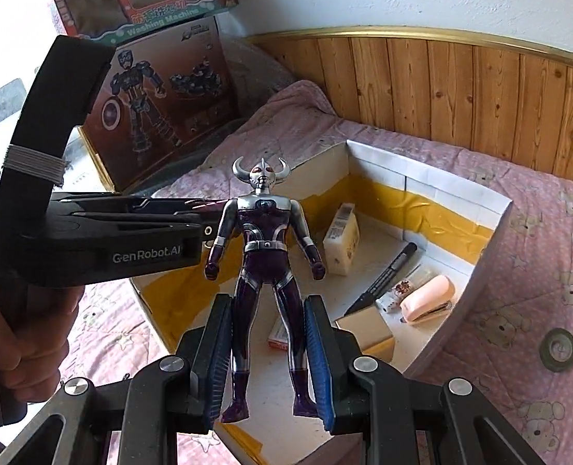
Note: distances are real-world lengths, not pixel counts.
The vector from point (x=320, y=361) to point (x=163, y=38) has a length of 80.1cm.
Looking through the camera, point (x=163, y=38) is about 62.7cm away.
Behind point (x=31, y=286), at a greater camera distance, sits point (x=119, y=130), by 53.6cm.
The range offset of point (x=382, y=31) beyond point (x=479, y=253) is 21.7cm.
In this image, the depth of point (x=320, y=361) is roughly 8.6cm.
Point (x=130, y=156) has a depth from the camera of 67.6cm.
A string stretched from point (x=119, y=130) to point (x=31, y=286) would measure 65.6cm.
